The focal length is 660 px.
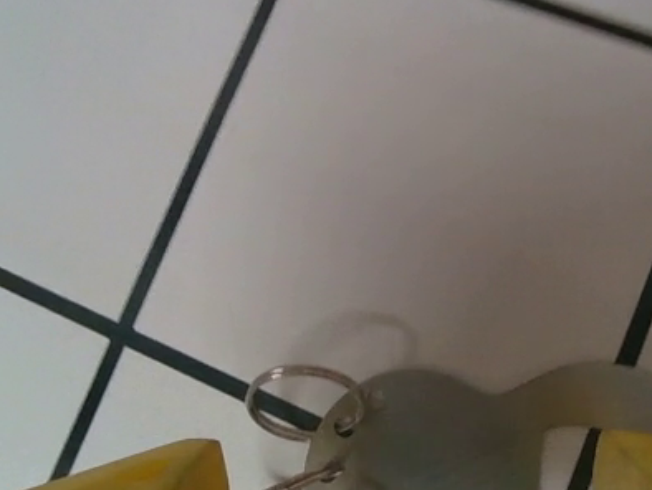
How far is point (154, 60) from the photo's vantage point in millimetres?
154

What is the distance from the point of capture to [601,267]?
0.126 metres

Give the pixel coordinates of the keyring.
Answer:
(444, 487)

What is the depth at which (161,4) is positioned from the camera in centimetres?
15.5

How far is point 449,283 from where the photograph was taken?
133 mm

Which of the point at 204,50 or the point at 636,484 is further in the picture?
the point at 204,50

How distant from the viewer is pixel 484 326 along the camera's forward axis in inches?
5.13

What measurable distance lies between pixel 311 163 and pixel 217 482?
7.1 centimetres

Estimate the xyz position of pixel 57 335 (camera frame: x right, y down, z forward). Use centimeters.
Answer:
(-5.9, 2.0, 15.1)

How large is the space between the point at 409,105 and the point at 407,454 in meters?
0.072

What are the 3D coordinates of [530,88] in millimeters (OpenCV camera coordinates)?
(43, -33, 133)

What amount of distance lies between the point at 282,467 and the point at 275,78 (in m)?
0.083

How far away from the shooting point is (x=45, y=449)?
0.489ft

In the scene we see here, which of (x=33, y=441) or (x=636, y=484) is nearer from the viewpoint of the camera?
(x=636, y=484)

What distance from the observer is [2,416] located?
6.00 inches

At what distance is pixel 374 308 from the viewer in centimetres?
13.6

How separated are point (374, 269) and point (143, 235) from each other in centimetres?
5.3

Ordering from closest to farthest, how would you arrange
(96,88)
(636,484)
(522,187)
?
(636,484)
(522,187)
(96,88)
